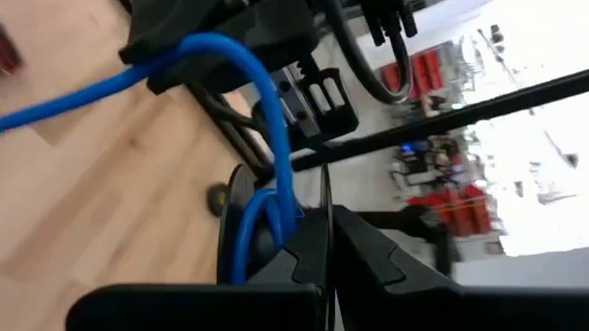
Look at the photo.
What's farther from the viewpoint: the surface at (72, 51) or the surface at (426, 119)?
The surface at (426, 119)

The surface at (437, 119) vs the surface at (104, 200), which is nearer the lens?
The surface at (104, 200)

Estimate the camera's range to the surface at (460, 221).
194.8 in

